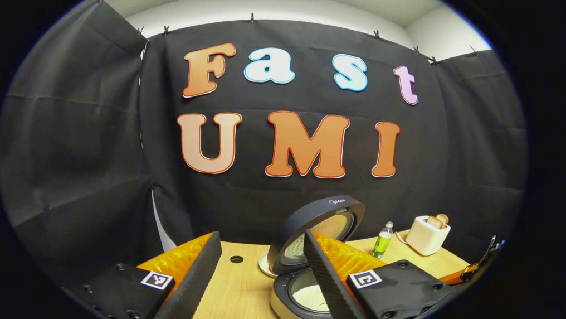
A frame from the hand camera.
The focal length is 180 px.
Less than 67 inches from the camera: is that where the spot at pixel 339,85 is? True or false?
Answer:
True.
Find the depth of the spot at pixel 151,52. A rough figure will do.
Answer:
Roughly 26 inches.
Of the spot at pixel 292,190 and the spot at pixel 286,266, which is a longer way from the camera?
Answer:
The spot at pixel 292,190.
